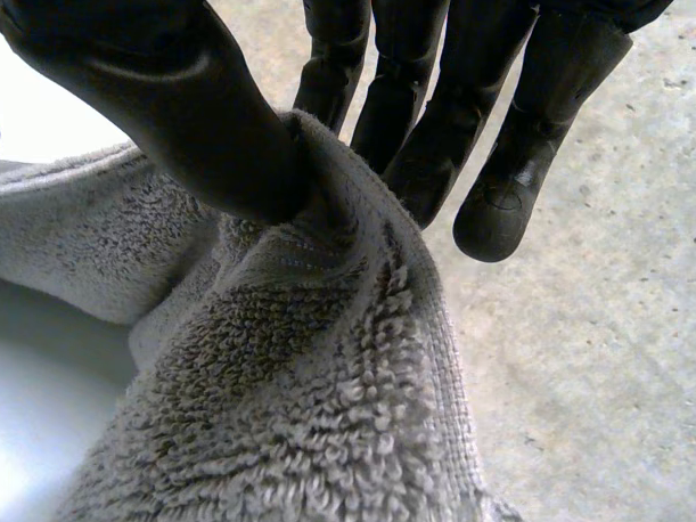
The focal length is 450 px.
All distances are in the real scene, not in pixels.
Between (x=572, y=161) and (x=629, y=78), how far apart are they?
4.98 inches

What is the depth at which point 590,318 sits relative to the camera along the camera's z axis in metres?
0.616

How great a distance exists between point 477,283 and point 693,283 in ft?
0.880

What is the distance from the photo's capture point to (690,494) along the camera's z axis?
574 mm

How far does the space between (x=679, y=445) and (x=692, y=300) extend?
7.43 inches

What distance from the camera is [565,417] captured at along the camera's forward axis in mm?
629

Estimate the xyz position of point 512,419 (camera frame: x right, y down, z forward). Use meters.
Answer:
(0.240, 0.233, 0.656)

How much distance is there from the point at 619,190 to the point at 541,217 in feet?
0.335

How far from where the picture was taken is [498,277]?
2.171 ft

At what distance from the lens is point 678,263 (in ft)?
1.894

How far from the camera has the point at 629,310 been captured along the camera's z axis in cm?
59.9

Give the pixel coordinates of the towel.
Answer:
[305, 424]

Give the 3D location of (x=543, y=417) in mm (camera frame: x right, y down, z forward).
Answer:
(280, 224, 640)

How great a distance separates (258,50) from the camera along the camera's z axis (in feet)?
2.686

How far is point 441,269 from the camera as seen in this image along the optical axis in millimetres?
693
